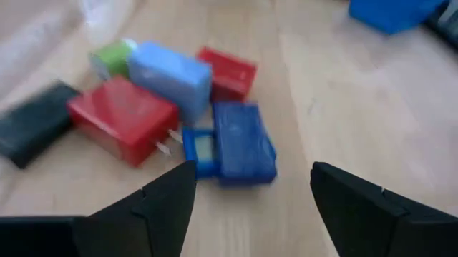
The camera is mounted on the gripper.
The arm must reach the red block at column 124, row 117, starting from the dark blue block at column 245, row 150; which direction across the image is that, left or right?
Left
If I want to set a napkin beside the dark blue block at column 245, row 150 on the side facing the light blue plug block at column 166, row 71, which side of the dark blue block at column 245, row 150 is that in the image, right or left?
Left
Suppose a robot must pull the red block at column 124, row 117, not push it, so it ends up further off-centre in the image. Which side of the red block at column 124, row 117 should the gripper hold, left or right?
Left
